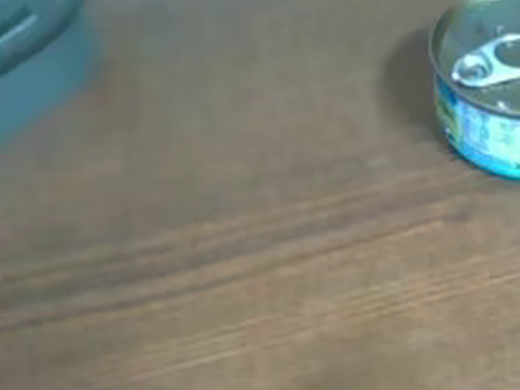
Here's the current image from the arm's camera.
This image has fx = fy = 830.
the surface at (49, 178) to the surface at (49, 380) dist = 8.7 cm
camera range to the surface at (62, 133) = 34.6 cm
depth order the surface at (237, 158) vs the surface at (282, 305) - farther = The surface at (237, 158)
the surface at (49, 178) vs the surface at (518, 193) nearer camera = The surface at (518, 193)
est. distance the surface at (237, 158) to the surface at (439, 320) = 10.4 cm
